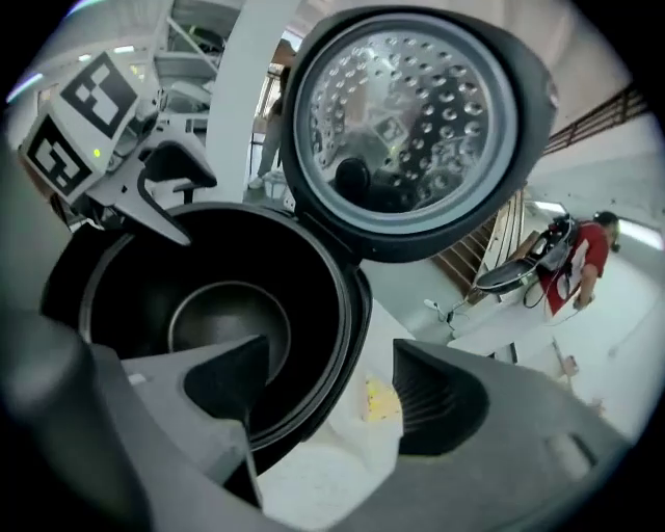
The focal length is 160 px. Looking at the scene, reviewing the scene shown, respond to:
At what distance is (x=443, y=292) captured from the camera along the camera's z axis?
62.50 inches

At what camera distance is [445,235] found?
0.112m

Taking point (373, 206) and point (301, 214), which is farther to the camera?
point (301, 214)

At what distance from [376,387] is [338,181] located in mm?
310

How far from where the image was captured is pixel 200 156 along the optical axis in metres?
0.139

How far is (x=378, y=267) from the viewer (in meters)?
1.502

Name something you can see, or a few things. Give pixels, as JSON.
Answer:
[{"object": "yellow scrap", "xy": [382, 400]}]

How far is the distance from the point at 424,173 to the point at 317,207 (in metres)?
0.128

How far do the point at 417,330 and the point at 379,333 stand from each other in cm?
98.6

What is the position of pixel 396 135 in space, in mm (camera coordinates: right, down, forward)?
(60, -113, 112)

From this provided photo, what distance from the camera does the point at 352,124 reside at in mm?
131

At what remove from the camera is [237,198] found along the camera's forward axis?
107.3cm

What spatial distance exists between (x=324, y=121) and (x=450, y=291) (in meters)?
2.207

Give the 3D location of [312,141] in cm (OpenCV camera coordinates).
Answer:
(-2.1, -15.1, 16.9)

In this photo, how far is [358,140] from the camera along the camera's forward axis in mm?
136

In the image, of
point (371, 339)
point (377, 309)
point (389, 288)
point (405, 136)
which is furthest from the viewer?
point (389, 288)

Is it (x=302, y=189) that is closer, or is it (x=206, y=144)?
(x=302, y=189)

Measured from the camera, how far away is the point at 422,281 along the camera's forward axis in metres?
1.586
